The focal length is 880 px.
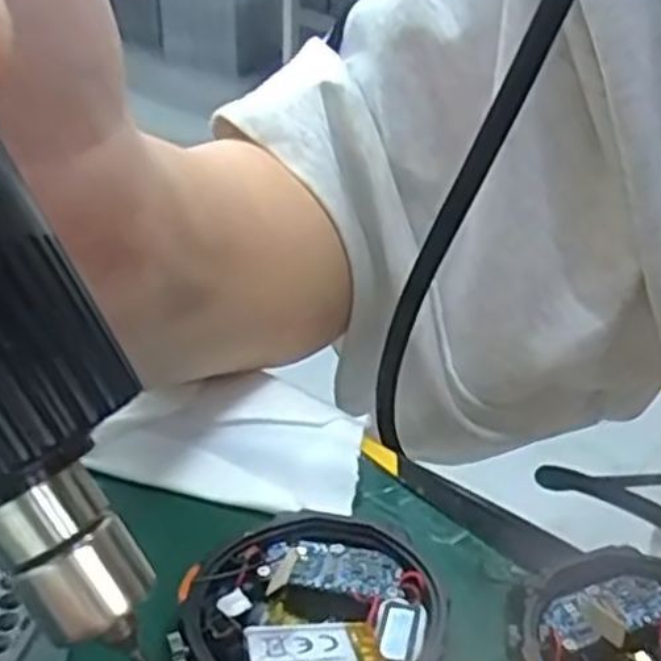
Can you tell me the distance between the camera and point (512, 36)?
0.240m

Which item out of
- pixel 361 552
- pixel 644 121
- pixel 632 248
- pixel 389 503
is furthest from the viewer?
pixel 632 248

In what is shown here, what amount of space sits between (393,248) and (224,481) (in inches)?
4.37

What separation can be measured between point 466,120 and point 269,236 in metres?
0.068

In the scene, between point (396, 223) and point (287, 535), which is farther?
point (396, 223)

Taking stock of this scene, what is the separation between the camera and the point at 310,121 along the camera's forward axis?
10.91 inches

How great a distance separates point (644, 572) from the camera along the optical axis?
171 millimetres

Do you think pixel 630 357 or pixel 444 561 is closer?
pixel 444 561

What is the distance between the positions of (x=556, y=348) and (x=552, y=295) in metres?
0.016

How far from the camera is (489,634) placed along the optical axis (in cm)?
16.9

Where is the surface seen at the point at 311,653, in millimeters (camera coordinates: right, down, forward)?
(-3, 54, 146)

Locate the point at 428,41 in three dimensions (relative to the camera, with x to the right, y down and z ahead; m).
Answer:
(0.029, -0.083, 0.264)

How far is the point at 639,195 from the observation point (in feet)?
0.769

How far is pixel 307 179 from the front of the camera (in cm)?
27.0

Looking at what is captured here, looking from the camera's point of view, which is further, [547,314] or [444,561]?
[547,314]

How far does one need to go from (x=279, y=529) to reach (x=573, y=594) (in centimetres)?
6.1

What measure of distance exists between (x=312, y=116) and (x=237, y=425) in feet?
0.350

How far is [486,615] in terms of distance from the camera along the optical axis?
173mm

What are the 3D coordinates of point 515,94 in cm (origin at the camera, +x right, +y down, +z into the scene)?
(3.6, -4.6, 17.3)

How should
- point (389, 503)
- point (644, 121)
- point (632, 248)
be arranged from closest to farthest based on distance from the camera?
1. point (389, 503)
2. point (644, 121)
3. point (632, 248)

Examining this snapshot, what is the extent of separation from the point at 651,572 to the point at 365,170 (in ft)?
0.526

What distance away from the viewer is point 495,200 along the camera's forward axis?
256mm

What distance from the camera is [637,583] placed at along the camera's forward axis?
17.0 cm
